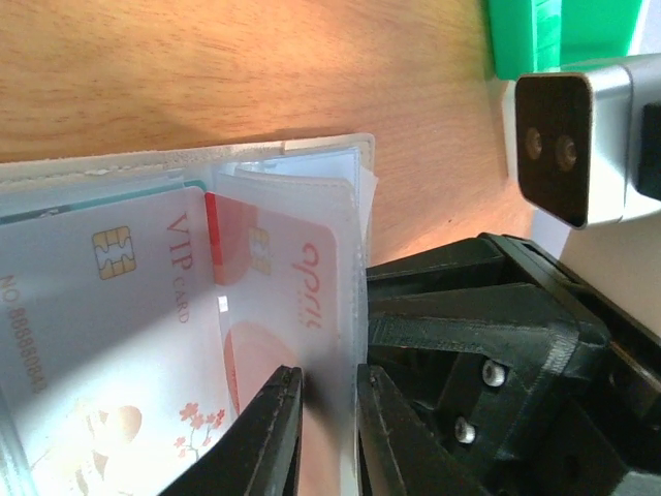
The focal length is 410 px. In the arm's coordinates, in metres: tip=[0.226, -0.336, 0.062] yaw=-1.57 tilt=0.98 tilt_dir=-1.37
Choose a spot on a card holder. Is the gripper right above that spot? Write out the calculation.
Card holder: at (157, 286)
Where the gripper would land: (330, 388)
Gap right in the picture ≈ -0.014 m
Gap up in the picture ≈ 0.020 m
Picture right, in the arm's axes = (cos(yaw), sin(yaw)) = (cos(-1.57), sin(-1.57)) = (0.001, -1.000)
Picture up, in the arm's axes = (-sin(yaw), cos(yaw)) = (1.000, 0.001)
Move = gap right × picture right + gap up × picture up = -0.014 × (0.001, -1.000) + 0.020 × (1.000, 0.001) = (0.020, 0.014) m
Target = tip + move = (0.226, -0.336) + (0.020, 0.014) = (0.246, -0.322) m
Distance to move = √(0.020² + 0.014²) = 0.024 m
Lined up (within 0.02 m)? 0.024 ≥ 0.02, so no
